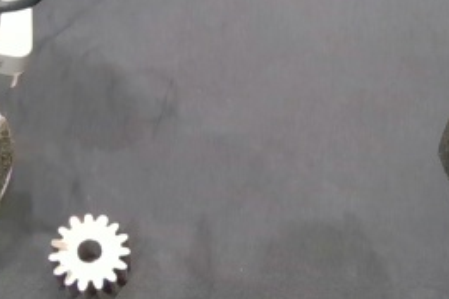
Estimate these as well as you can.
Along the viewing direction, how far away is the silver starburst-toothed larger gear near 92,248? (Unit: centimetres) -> 36.3cm.
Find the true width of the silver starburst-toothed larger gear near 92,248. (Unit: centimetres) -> 4.8cm.
